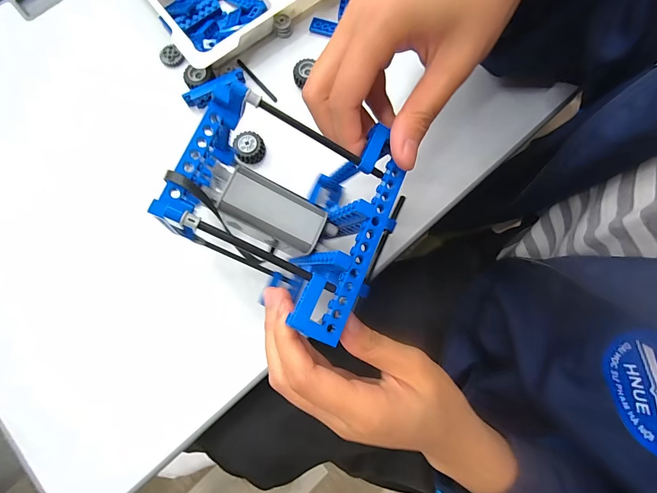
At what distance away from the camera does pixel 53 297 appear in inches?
13.16

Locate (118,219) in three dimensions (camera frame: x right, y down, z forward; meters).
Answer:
(-0.226, -0.029, 0.365)

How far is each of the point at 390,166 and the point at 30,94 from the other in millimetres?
413

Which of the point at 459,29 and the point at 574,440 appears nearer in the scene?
the point at 459,29

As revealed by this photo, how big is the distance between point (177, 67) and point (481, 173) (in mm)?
323

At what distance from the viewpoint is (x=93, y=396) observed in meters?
0.303

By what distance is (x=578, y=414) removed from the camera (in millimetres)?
242

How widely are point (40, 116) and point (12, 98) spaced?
0.030 meters

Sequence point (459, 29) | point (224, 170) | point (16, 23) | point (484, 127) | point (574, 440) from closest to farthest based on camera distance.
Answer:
1. point (459, 29)
2. point (224, 170)
3. point (574, 440)
4. point (484, 127)
5. point (16, 23)

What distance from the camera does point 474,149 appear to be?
12.69 inches

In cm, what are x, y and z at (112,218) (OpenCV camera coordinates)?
(-23.1, -3.0, 36.3)

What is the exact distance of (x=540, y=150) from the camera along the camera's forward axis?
331mm

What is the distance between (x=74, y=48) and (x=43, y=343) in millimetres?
308

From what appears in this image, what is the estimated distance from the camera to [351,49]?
17.1cm

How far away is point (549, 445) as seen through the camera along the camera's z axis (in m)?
0.246

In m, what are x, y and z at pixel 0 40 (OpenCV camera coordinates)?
(-0.350, -0.220, 0.363)

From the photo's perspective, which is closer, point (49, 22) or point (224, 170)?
point (224, 170)

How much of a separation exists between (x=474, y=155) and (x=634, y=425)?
0.759 ft

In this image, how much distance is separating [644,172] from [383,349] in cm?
20.5

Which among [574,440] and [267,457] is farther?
[267,457]

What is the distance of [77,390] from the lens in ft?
0.992

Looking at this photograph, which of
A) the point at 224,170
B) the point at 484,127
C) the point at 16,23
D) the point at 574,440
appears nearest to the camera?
the point at 224,170

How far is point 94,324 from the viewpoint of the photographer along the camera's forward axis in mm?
335
